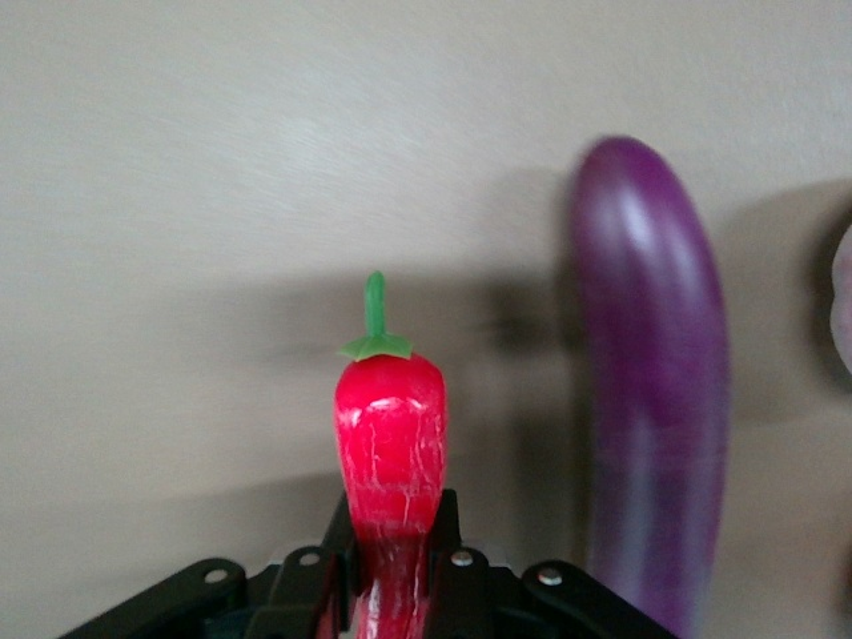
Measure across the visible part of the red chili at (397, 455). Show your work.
Actual size ≈ 2.6 cm
Endpoints: (340, 455), (445, 455)
Apparent size = 445 - 340 = 105 px
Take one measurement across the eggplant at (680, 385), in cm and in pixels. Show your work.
Actual size ≈ 4.1 cm
Endpoints: (593, 391), (729, 383)
Apparent size = √((729 - 593)² + (391 - 383)²) = 136 px
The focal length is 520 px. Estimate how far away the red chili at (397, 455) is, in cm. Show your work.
Depth = focal length × actual size / apparent size = 520 × 2.6 / 105 = 12.9 cm
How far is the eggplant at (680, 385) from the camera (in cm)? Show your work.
Depth = focal length × actual size / apparent size = 520 × 4.1 / 136 = 15.7 cm
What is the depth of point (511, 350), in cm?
17.1
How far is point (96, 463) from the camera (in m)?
0.171
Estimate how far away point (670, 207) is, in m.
0.150
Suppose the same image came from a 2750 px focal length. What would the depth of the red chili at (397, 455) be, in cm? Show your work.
Depth = focal length × actual size / apparent size = 2750 × 2.6 / 105 = 68.1 cm
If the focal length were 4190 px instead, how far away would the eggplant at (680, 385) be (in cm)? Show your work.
Depth = focal length × actual size / apparent size = 4190 × 4.1 / 136 = 126.3 cm
